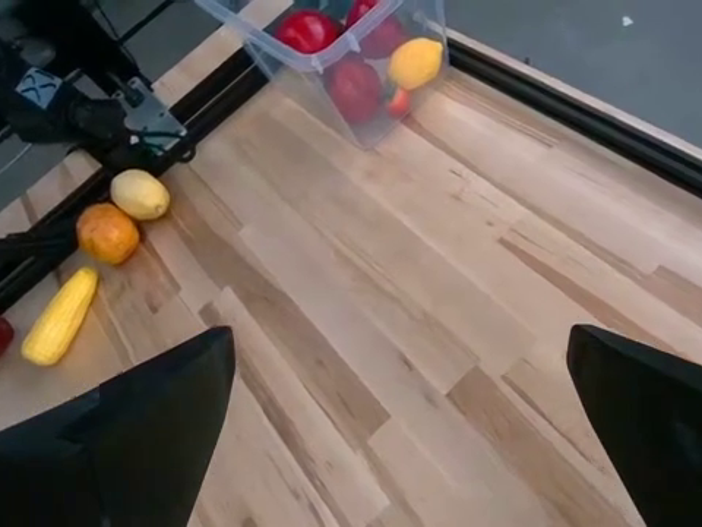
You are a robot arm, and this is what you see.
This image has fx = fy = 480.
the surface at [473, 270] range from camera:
43.5 centimetres
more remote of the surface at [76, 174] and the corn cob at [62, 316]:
the surface at [76, 174]
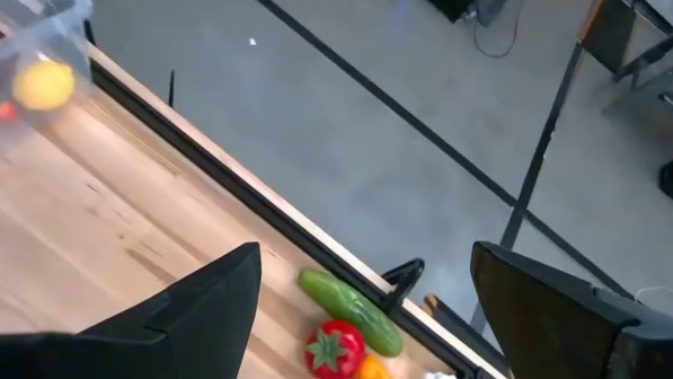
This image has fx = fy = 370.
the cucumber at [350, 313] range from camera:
45.5 centimetres
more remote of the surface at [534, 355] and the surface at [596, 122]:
the surface at [596, 122]
